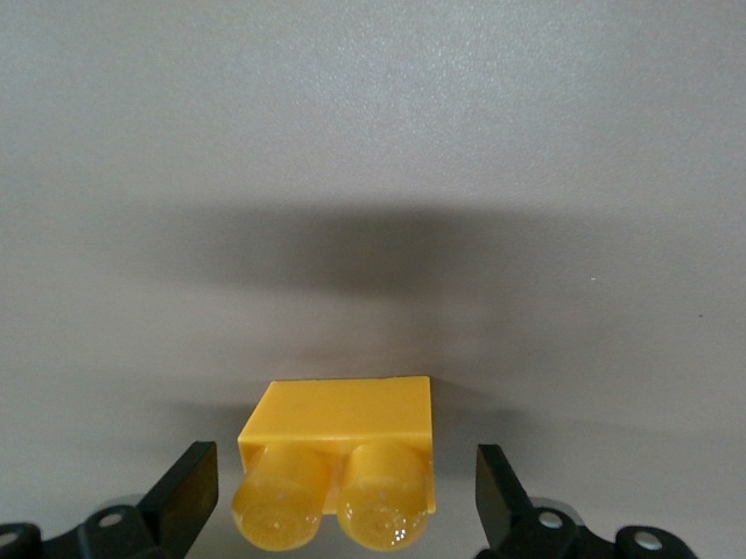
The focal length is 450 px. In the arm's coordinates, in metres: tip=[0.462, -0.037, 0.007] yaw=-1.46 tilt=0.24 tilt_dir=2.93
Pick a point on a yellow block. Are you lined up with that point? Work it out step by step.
Yellow block: at (330, 447)
Spot straight below the gripper: (348, 455)
Gap right in the image: about -0.003 m
Gap up in the image: about 0.019 m
Image right, in the arm's axes = (cos(yaw), sin(yaw)) = (cos(-1.46), sin(-1.46)) = (0.111, -0.994)
Image up, in the arm's axes = (-sin(yaw), cos(yaw)) = (0.994, 0.111)
Move = gap right * image right + gap up * image up = -0.003 * (0.111, -0.994) + 0.019 * (0.994, 0.111) = (0.019, 0.005) m
Target = tip + move = (0.462, -0.037) + (0.019, 0.005) = (0.481, -0.032) m
Distance to move = sqrt(0.019^2 + 0.005^2) = 0.01965 m
Lined up (within 0.02 m)? 0.01965 < 0.02, so yes
